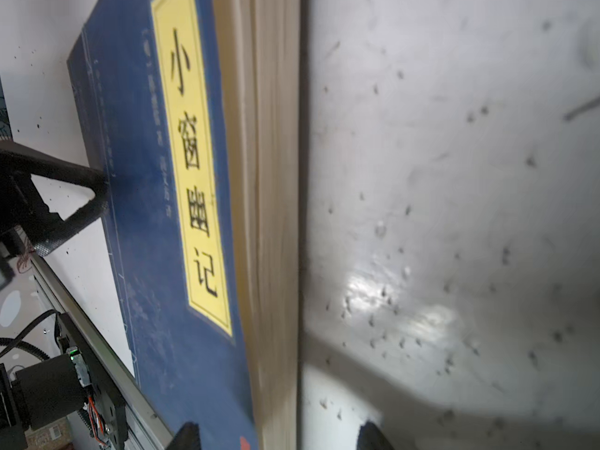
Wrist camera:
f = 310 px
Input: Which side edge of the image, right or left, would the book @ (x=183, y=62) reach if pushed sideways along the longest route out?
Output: right
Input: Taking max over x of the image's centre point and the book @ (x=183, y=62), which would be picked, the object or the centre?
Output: the centre
